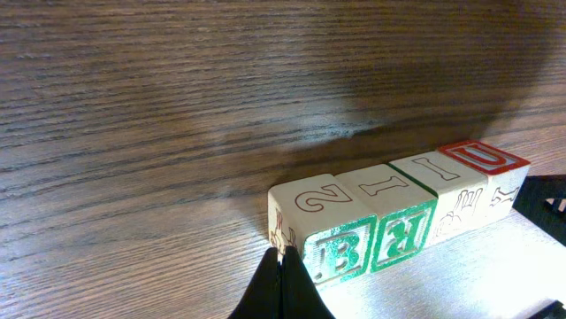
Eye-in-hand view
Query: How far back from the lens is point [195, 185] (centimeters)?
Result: 10.1 cm
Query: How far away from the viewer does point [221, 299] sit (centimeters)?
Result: 13.0 cm
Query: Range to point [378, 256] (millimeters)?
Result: 109 mm
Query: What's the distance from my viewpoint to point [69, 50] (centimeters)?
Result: 7.1 cm
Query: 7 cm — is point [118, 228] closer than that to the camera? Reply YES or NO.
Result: NO
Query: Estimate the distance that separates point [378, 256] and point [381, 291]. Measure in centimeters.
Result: 9.8 cm
